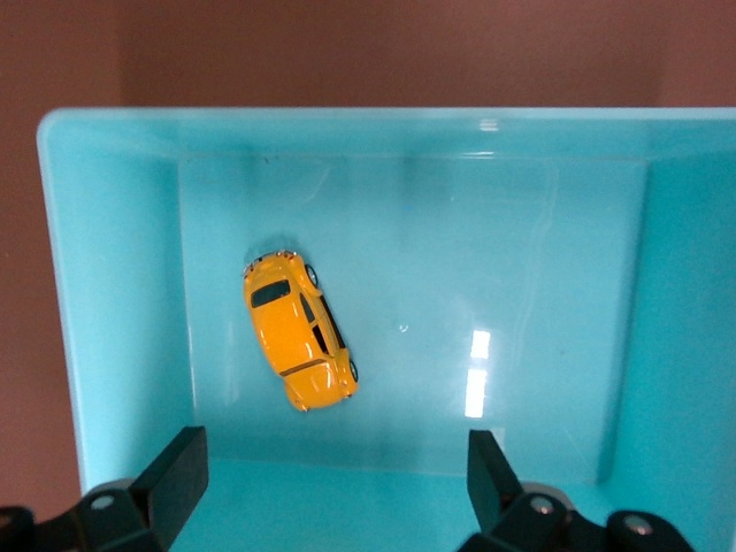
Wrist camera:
What is the full left/right, up/down, forward/back move of the jaws toward the yellow beetle car?
Seen from the gripper's frame, the fingertips reach the yellow beetle car by moving 1.1 inches left, 0.5 inches up and 4.2 inches forward.
What's the move from fingertips to the turquoise bin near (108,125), per gripper axis?
Relative to the gripper's fingertips, the turquoise bin is positioned 4.3 inches left, 4.9 inches up and 2.1 inches forward.
